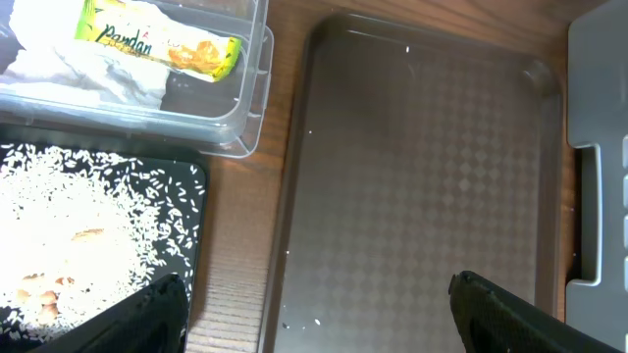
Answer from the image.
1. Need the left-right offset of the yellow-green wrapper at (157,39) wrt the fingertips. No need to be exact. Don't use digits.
Left fifteen centimetres.
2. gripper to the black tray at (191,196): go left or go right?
Left.
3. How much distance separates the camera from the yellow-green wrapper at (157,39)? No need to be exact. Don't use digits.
Twenty-nine centimetres.
